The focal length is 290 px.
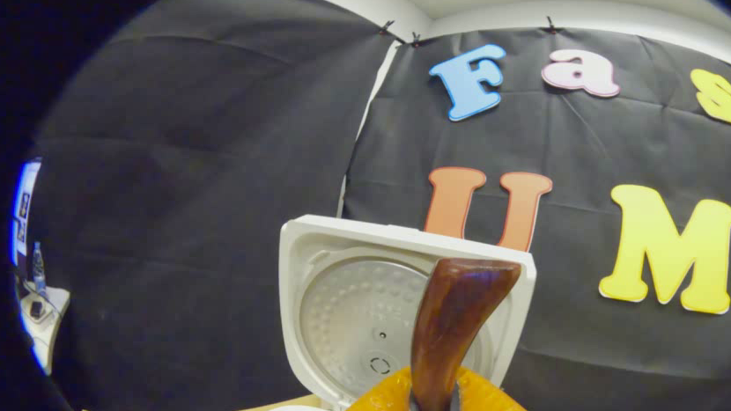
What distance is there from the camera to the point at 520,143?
627mm

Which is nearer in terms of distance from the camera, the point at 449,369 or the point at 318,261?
the point at 449,369

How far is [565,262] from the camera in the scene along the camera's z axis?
47.7 cm

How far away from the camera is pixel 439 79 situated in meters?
0.844

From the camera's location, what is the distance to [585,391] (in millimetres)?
333

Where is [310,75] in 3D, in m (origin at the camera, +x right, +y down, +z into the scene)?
(-0.201, -0.482, 0.825)

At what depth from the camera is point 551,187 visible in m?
0.548

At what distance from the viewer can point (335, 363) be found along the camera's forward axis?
21.3 centimetres

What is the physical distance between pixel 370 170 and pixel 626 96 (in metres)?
0.795

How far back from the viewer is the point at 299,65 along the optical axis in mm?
806

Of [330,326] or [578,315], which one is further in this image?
[578,315]

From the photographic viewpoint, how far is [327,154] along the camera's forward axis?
0.848 m

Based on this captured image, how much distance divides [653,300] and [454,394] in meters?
0.609

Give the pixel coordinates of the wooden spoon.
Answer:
(452,319)

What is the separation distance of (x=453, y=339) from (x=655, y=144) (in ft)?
2.520

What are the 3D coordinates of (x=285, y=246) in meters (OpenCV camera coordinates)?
(-0.067, 0.036, 0.227)

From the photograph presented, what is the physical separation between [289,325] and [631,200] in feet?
2.266

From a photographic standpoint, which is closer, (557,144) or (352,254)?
(352,254)
